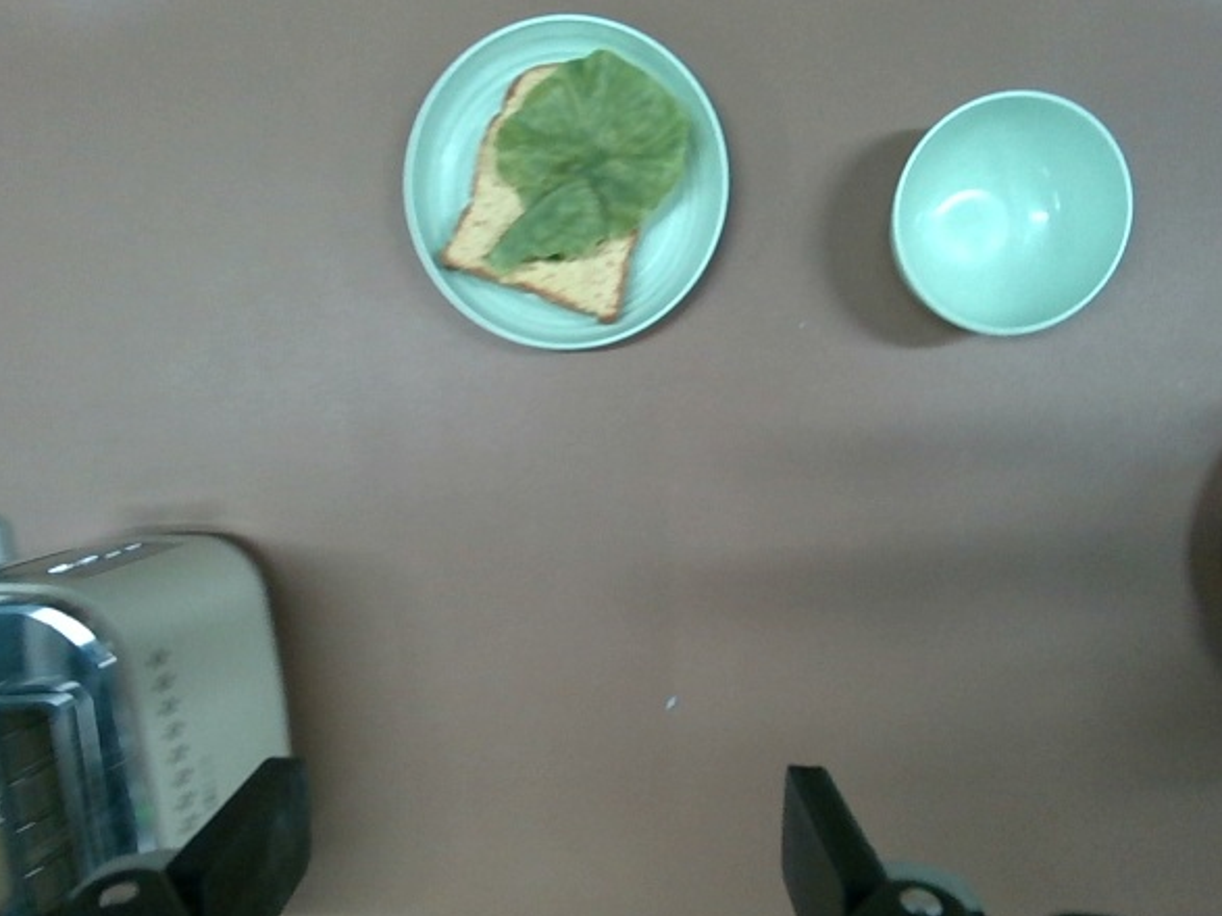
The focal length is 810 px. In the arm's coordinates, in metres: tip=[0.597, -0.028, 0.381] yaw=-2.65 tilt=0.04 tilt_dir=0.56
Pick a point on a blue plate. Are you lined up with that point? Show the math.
Blue plate: pixel (681, 236)
Spot straight below the gripper: (605, 545)
Offset right in the picture ≈ 0.053 m
Offset up in the picture ≈ 0.199 m
Picture right, in the arm's axes = (cos(yaw), sin(yaw)) = (cos(-2.65), sin(-2.65)) = (-0.882, -0.472)
Picture up, in the arm's axes = (-sin(yaw), cos(yaw)) = (0.472, -0.882)
Move = offset right · picture right + offset up · picture up = 0.053 · (-0.882, -0.472) + 0.199 · (0.472, -0.882) = (0.047, -0.201) m
Goal = tip + move = (0.597, -0.028) + (0.047, -0.201) = (0.644, -0.229) m
Length of the move = √(0.047² + (-0.201)²) = 0.206 m
Lined up (within 0.02 m)? 0.206 ≥ 0.02, so no
